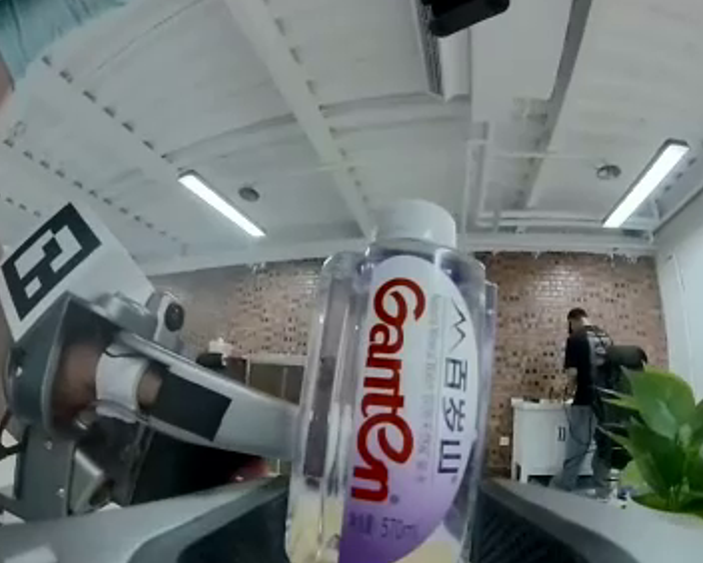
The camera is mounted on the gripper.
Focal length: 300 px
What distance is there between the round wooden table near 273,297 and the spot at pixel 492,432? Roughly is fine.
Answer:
not visible
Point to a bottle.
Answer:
390,478
